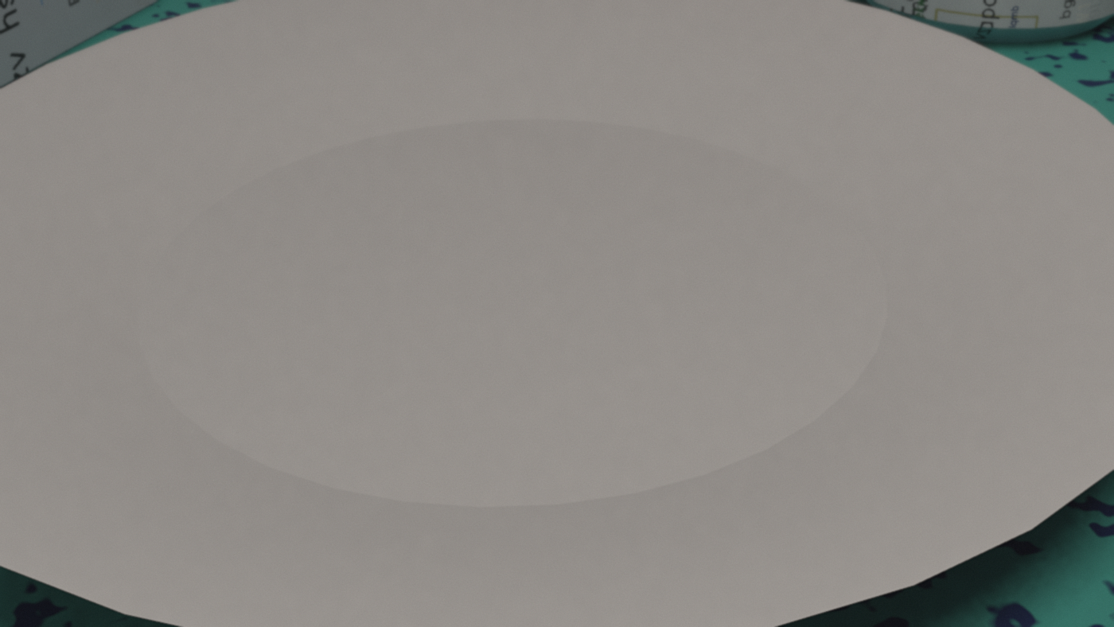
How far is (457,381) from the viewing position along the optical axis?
275 mm

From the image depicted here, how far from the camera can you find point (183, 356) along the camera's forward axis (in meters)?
0.283

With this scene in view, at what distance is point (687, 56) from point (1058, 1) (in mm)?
86

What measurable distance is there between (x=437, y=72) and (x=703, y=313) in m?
0.101

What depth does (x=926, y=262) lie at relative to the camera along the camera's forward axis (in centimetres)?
29.9

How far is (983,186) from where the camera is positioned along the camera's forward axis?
31.1 centimetres

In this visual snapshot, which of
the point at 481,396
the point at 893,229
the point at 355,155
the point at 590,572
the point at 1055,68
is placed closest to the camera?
the point at 590,572

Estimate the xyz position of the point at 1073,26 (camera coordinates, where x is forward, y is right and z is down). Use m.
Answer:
(0.390, 0.115, -0.064)

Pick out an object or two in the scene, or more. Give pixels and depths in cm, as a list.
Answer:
- plate (542, 312): 29.2 cm

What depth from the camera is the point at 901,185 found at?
0.320 m

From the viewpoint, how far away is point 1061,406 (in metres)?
0.246

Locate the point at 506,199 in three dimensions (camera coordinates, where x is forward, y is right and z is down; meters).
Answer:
(0.327, -0.009, -0.021)

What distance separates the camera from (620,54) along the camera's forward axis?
366 millimetres

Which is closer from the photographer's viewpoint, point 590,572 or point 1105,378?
point 590,572

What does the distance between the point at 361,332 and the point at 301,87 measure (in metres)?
0.086

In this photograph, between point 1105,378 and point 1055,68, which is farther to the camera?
point 1055,68

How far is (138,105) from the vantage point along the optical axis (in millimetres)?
342

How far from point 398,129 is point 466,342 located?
0.081 m
